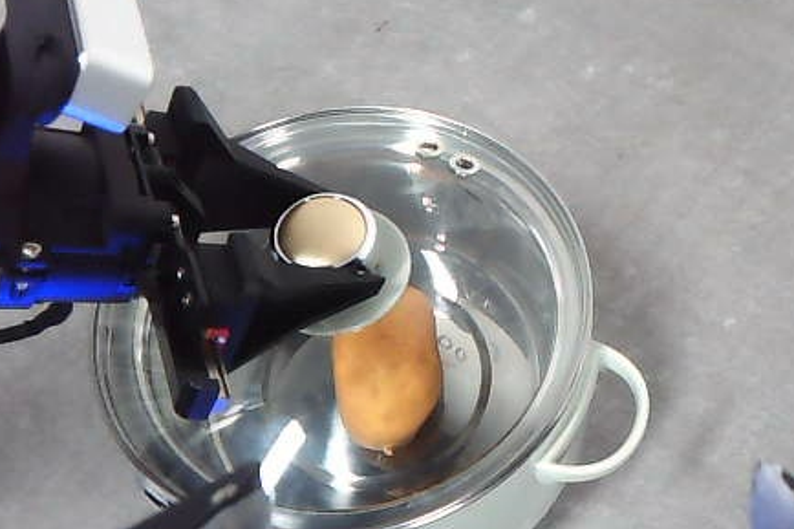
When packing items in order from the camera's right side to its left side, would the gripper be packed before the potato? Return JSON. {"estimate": "yes"}
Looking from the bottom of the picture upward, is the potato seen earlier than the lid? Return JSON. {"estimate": "yes"}
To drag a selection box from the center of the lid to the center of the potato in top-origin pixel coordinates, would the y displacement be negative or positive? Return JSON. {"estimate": "positive"}
